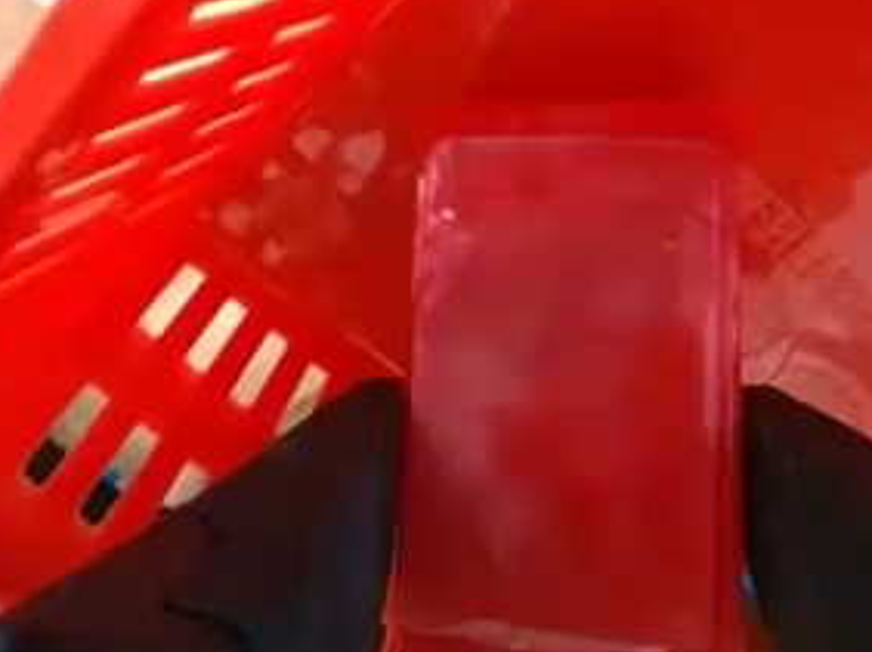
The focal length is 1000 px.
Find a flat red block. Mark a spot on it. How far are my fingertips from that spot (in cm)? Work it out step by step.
Where the fingertips would meet: at (562, 426), depth ≈ 11.0 cm
Flat red block: at (570, 412), depth ≈ 9.6 cm
Ahead = object depth - fingertip depth = 9.6 - 11.0 = -1.4 cm
Right of the fingertips ≈ 0.0 cm
Down from the fingertips ≈ -0.4 cm
Total distance = sqrt(ahead^2 + right^2 + down^2) = sqrt((-1.4)^2 + 0.0^2 + (-0.4)^2) = 1.5 cm
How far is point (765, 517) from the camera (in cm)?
9.4
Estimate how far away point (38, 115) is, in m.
0.070
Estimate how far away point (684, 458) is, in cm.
9.5
